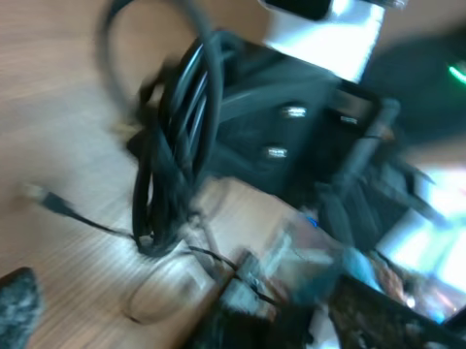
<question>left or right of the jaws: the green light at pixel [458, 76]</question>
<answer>right</answer>
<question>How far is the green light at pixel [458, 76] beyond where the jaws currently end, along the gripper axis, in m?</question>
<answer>0.109 meters</answer>
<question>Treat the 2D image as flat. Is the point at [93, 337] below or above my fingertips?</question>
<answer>below</answer>
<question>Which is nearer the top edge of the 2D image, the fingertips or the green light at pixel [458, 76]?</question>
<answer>the green light at pixel [458, 76]</answer>
